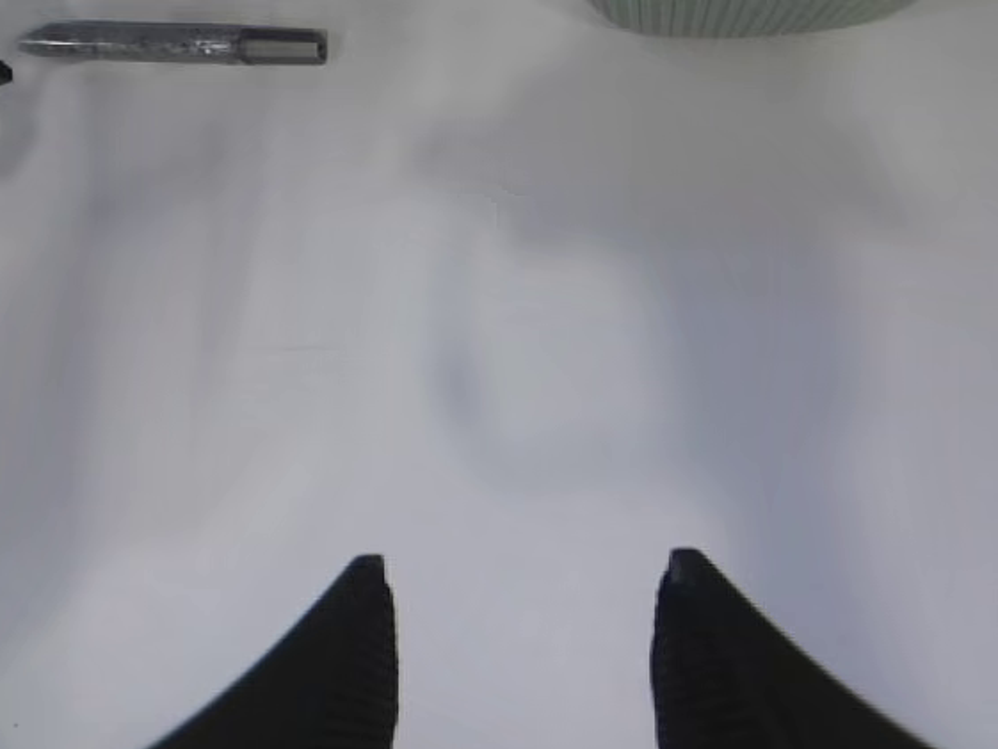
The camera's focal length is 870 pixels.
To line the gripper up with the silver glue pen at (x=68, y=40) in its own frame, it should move 0.180 m to the left and 0.055 m up.
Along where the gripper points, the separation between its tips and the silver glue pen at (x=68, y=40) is 0.295 m.
